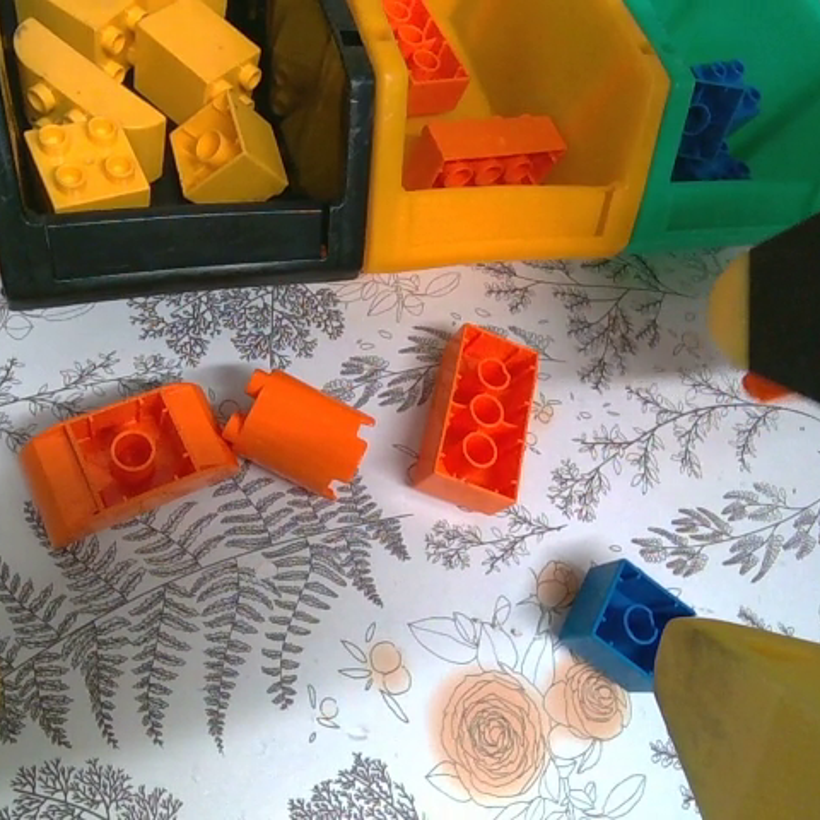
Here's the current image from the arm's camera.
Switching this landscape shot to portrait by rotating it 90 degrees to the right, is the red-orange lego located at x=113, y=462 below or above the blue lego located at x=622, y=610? above
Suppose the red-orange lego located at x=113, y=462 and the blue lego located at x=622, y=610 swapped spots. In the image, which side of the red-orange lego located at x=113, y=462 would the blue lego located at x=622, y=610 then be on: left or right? left
